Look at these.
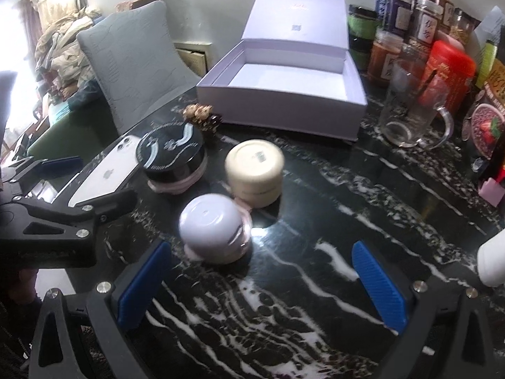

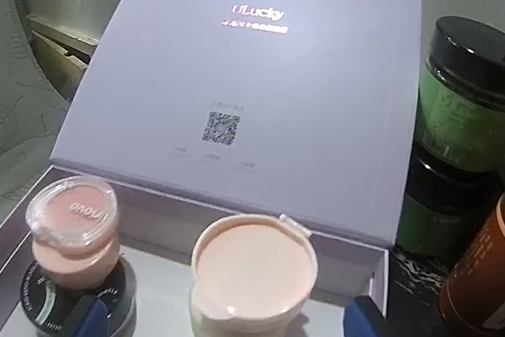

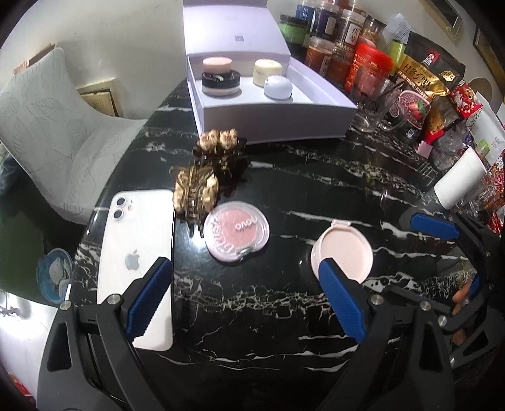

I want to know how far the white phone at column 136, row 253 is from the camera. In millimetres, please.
144 millimeters
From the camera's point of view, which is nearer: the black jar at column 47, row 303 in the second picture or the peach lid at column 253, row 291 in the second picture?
the peach lid
